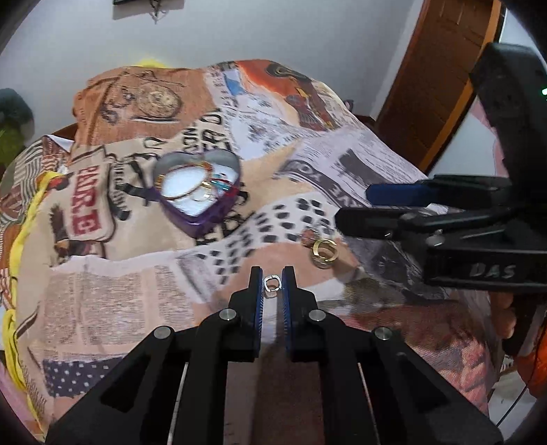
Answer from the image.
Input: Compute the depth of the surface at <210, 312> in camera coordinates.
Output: 153 mm.
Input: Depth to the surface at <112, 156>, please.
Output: 324 mm.
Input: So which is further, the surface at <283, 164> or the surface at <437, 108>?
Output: The surface at <437, 108>.
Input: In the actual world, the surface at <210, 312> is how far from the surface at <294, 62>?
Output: 1615 mm.
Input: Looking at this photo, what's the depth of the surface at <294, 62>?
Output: 1208 mm.
